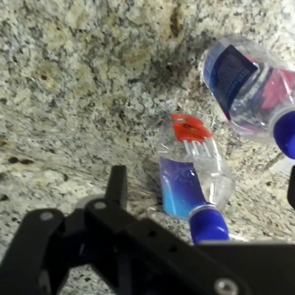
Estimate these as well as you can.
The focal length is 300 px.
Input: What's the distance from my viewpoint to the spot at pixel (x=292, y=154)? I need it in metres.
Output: around 0.198 m
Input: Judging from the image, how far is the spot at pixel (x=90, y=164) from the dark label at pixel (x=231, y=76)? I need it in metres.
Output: around 0.180 m
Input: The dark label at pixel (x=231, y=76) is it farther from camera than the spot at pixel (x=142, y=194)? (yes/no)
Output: no
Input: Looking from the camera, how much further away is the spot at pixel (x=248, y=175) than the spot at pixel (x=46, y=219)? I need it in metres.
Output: around 0.334 m
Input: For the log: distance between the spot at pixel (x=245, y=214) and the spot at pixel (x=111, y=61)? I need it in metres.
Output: around 0.257 m
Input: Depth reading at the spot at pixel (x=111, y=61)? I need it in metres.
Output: around 0.340 m
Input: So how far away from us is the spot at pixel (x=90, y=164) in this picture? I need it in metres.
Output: around 0.341 m
